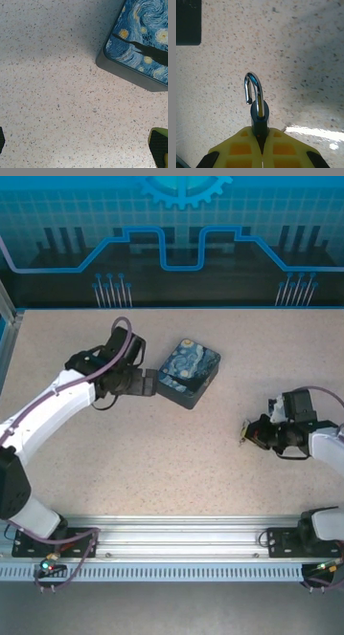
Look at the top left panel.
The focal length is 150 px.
[INFO] the box located at x=153, y=46 offset left or right of the jaws: right by 0.10 m
[INFO] EE vertical move in image to aim at the box located at x=153, y=46: up
[INFO] approach-axis distance from the gripper tips to the box located at x=153, y=46: 0.13 m
